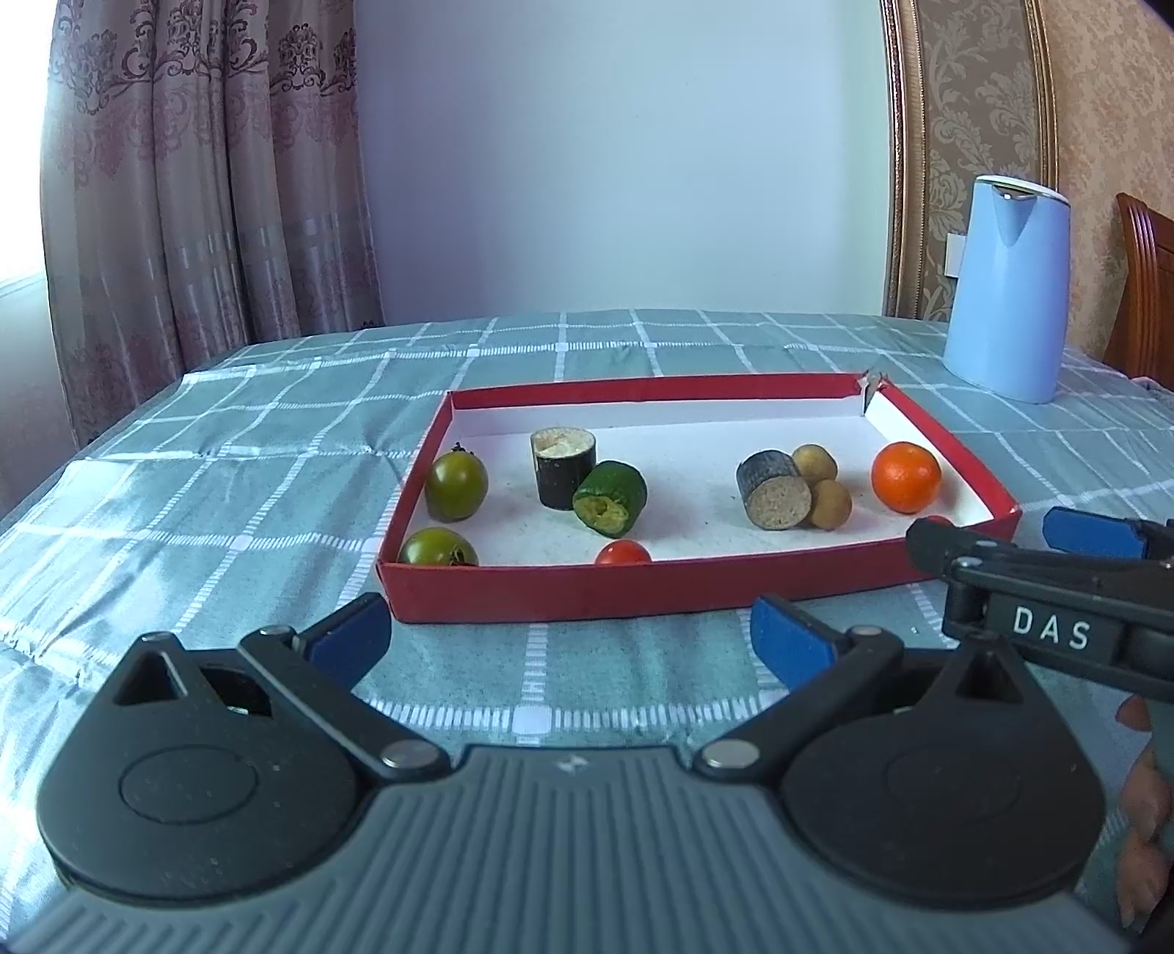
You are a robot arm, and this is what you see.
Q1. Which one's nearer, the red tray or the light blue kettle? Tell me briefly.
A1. It's the red tray.

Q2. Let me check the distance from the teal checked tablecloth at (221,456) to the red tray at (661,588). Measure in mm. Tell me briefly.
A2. Close to 363 mm.

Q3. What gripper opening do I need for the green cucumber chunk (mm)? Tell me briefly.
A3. Around 32 mm across.

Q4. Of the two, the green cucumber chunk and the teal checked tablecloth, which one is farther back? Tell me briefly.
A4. The teal checked tablecloth is deeper.

